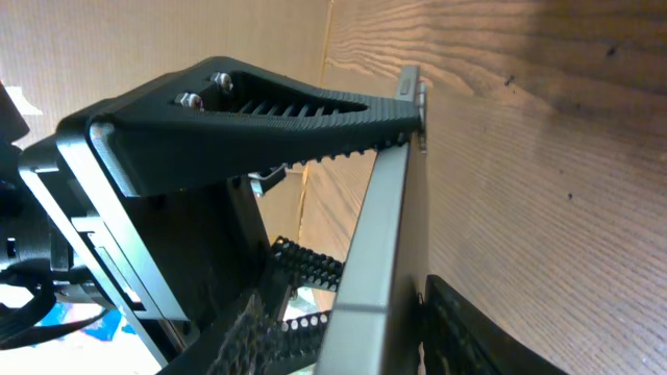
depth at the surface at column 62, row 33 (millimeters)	613
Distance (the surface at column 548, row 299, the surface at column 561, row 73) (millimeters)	125
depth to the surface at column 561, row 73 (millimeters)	185
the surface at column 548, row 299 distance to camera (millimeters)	184
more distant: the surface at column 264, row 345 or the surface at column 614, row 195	surface at column 614, row 195
